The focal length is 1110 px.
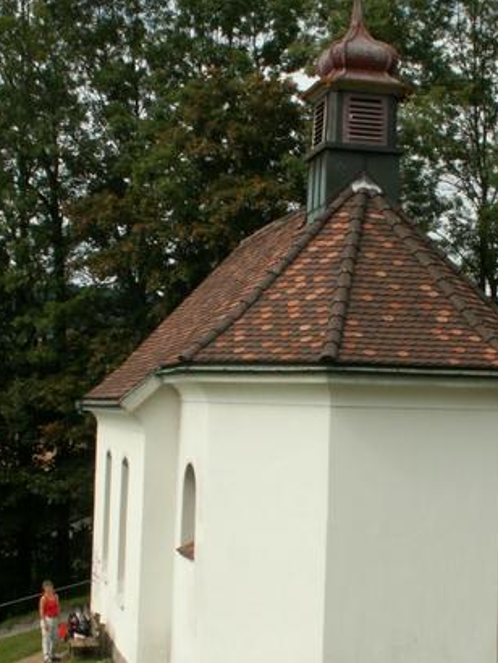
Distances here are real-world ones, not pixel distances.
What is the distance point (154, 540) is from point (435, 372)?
15.9 ft

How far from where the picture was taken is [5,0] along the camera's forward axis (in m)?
29.7

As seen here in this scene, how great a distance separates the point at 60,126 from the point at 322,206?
54.1 ft

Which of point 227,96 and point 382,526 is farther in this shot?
point 227,96

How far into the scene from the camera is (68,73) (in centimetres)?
3037

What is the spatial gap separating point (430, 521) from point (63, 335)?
61.0 feet

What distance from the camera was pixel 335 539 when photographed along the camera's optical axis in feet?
37.5

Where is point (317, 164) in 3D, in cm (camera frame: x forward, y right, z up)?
(1528, 94, 229)

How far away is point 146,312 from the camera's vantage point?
1139 inches

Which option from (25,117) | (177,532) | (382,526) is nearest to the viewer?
(382,526)

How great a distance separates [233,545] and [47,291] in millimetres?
18414

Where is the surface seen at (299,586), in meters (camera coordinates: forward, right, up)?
(11.52, 0.53, -2.67)

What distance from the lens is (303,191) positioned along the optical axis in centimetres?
2595

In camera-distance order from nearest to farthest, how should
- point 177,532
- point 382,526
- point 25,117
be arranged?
1. point 382,526
2. point 177,532
3. point 25,117

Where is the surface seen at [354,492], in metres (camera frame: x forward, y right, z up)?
(11.52, 1.11, -1.69)

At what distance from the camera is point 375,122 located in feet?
49.6

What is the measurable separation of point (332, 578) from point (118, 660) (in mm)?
5668

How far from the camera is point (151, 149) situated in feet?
91.2

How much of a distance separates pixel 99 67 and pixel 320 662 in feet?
74.7

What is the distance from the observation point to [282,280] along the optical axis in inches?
514

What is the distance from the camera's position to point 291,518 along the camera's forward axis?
11.7m

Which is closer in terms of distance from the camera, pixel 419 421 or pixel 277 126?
pixel 419 421
